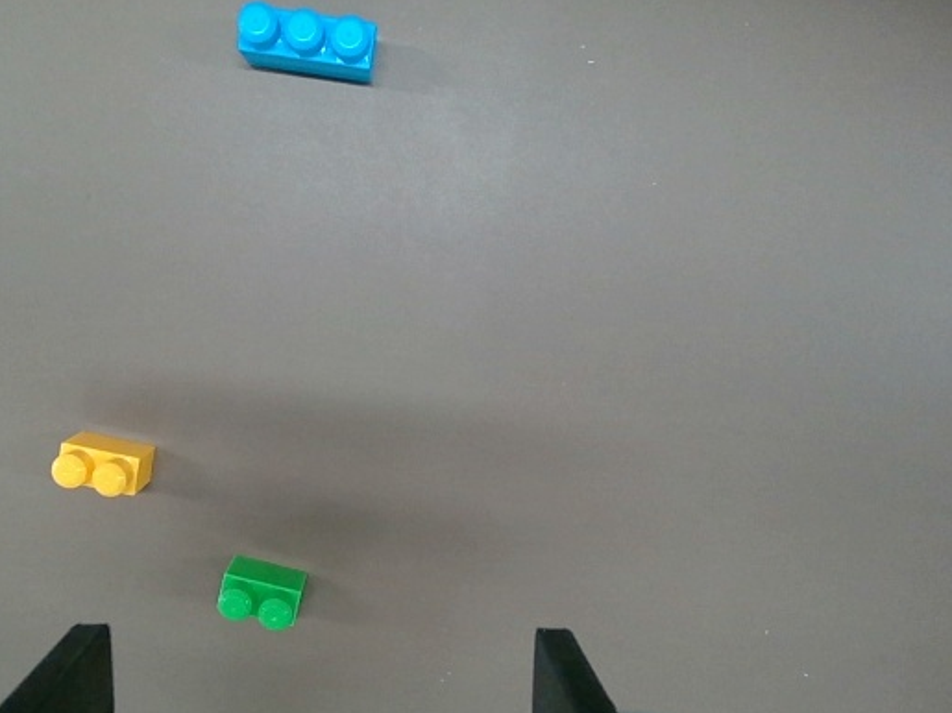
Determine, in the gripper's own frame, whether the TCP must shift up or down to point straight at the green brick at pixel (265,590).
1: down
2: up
1
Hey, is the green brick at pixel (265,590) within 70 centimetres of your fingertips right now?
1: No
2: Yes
2
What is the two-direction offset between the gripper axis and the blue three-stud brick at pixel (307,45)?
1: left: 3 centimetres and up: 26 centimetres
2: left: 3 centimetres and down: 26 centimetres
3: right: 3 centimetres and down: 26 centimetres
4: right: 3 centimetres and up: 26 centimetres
1
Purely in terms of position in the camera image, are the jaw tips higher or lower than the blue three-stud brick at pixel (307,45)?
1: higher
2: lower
2
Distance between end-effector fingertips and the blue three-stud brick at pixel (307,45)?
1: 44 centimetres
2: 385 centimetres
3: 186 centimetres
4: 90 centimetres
1
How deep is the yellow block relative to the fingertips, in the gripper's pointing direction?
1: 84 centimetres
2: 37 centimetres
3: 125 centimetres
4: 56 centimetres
2
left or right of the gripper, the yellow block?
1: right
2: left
2
